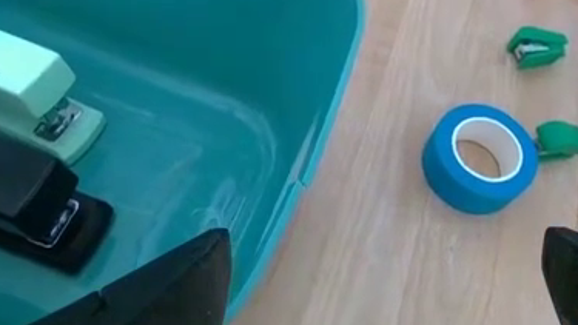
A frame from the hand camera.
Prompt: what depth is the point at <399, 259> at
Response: 10.2 inches.

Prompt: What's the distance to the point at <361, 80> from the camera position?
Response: 12.4 inches.

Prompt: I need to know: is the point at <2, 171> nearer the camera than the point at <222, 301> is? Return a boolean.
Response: False

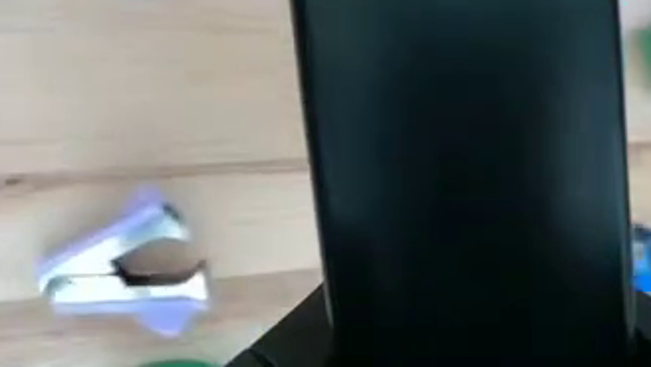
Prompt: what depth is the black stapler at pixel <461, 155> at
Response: 2.6 inches.

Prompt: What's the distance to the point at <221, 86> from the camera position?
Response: 9.2 inches.

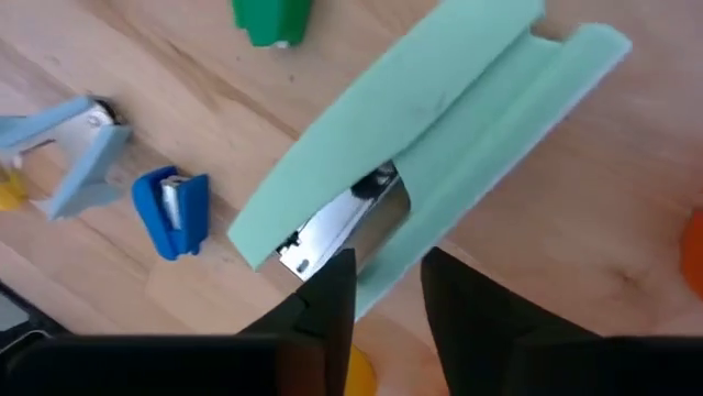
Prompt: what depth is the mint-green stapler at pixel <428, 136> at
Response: 3.7 inches.

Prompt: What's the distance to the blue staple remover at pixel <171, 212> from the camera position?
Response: 6.0 inches.

